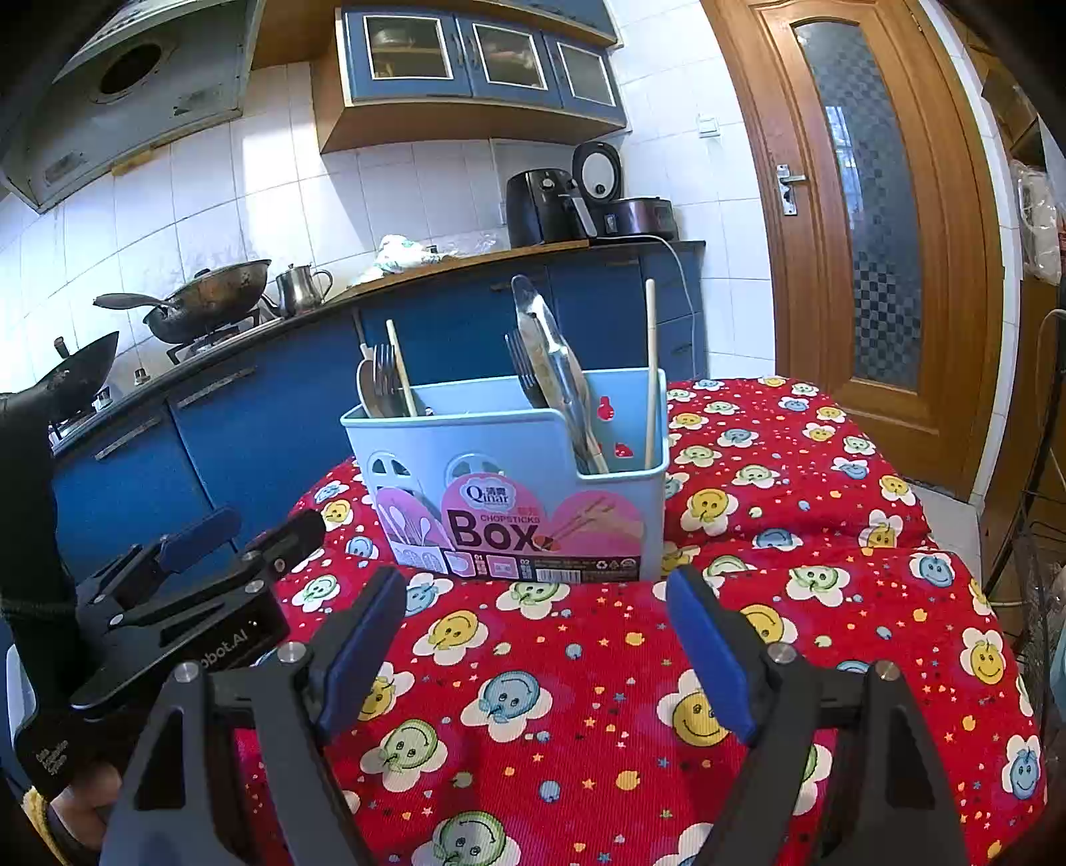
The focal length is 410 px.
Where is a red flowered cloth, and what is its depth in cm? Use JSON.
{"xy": [538, 723], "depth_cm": 15.2}
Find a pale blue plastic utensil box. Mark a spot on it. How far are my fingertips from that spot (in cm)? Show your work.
Where the fingertips would meet: pixel (537, 575), depth ~ 12.9 cm
Pale blue plastic utensil box: pixel (479, 488), depth ~ 21.5 cm
Forward = object depth - fingertip depth = 21.5 - 12.9 = 8.6 cm
Right of the fingertips ~ -3.0 cm
Down from the fingertips ~ -2.3 cm
Total distance = sqrt(forward**2 + right**2 + down**2) = sqrt(8.6**2 + (-3.0)**2 + (-2.3)**2) = 9.4 cm
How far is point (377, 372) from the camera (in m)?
0.257
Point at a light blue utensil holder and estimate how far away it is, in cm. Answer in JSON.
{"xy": [483, 425], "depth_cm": 19.9}
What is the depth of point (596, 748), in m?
0.135
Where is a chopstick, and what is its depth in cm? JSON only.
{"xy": [401, 368], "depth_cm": 27.0}
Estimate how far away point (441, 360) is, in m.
0.784
